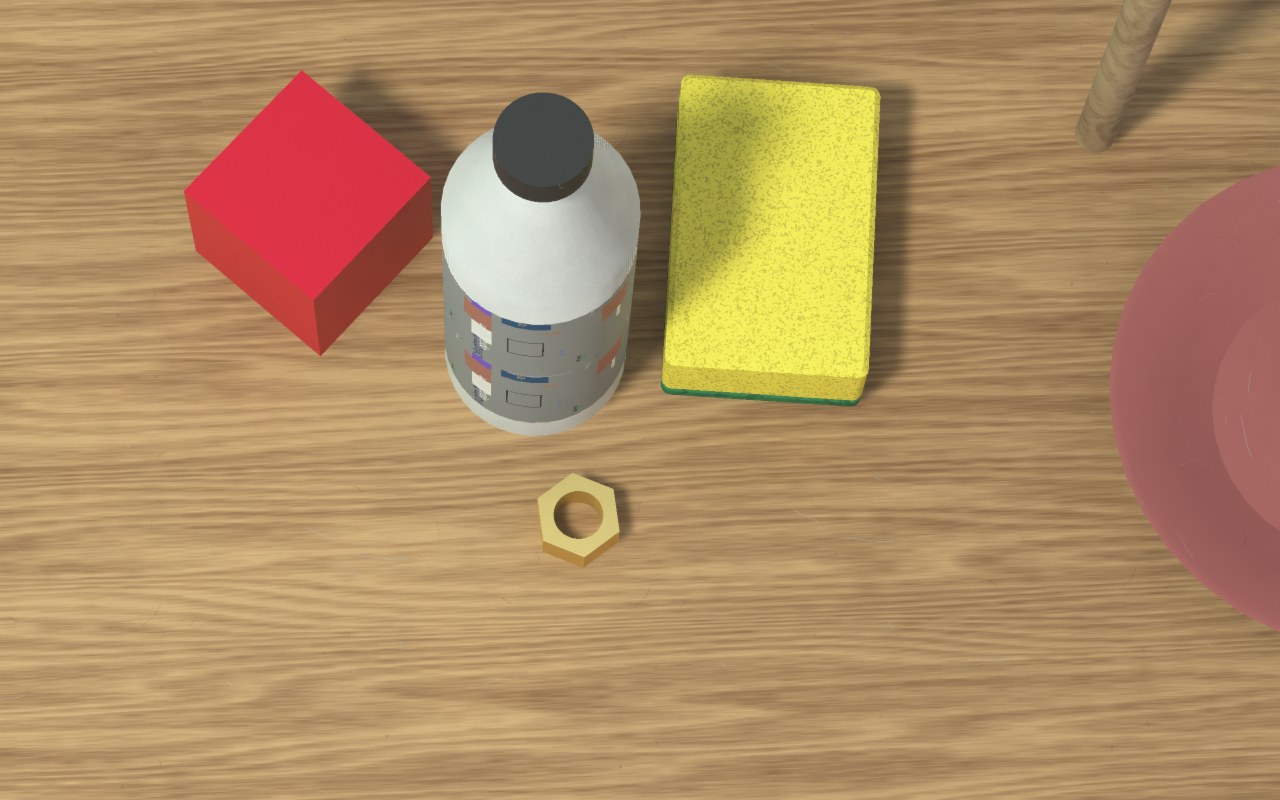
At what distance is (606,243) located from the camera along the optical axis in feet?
3.973

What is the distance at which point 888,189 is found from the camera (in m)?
1.378

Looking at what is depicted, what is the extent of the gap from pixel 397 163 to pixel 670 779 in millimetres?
223

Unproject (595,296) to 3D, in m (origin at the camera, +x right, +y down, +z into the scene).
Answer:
(-0.014, -0.032, 1.226)

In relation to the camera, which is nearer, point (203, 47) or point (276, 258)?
point (276, 258)

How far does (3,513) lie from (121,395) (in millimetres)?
57

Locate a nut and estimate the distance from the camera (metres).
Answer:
(576, 494), 1.330 metres

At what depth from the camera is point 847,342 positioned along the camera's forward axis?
4.343 ft

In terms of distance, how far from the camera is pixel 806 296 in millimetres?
1328

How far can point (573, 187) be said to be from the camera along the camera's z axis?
46.25 inches

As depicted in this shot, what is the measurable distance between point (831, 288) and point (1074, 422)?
0.099 metres

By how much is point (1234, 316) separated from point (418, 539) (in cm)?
29.0

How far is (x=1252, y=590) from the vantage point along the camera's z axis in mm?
1318

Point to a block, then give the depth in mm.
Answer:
(310, 212), 1306 mm

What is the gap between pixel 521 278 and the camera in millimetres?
1209

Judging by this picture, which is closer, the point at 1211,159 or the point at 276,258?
the point at 276,258

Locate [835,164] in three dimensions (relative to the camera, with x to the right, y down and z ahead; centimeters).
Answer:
(6.6, -8.0, 134.3)

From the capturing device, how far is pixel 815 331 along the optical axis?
132.5 cm
